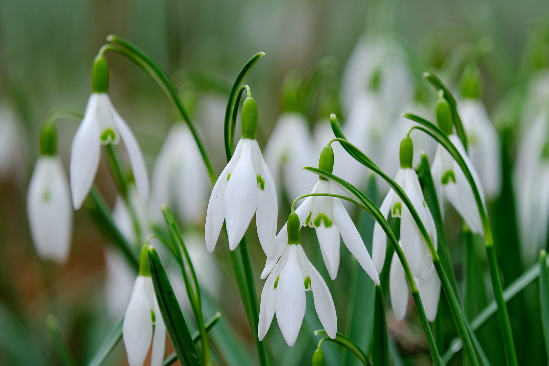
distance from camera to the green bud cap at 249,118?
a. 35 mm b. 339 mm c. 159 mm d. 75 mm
c.
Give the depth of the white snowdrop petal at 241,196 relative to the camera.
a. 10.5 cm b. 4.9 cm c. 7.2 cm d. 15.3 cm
d.
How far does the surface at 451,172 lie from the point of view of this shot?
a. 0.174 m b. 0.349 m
a.
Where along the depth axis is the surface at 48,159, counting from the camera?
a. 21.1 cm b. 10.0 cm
a.
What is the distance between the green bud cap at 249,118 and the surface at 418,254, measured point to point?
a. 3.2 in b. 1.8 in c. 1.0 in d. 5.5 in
b.
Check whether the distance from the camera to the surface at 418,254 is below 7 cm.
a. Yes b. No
b.
